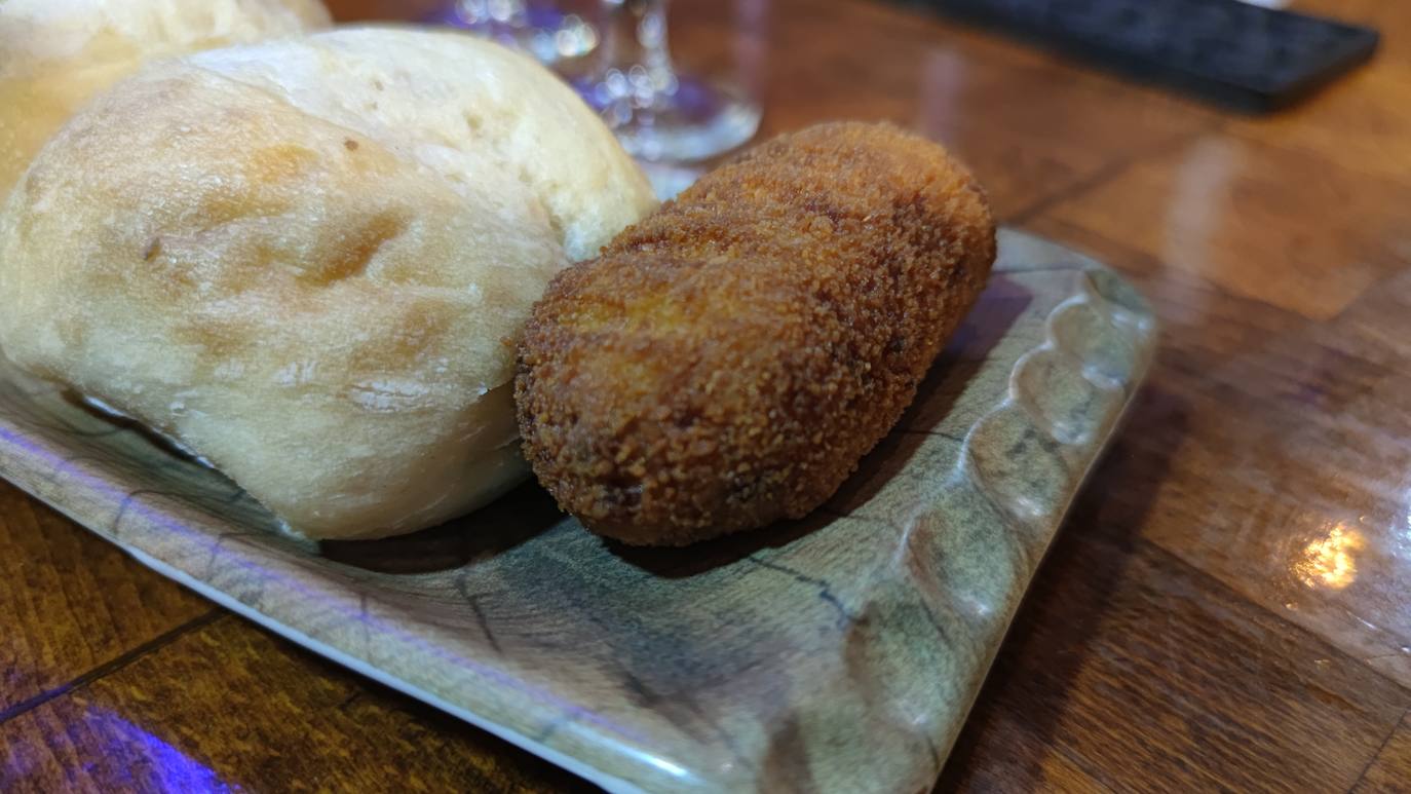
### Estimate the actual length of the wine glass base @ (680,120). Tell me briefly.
2.5in end to end.

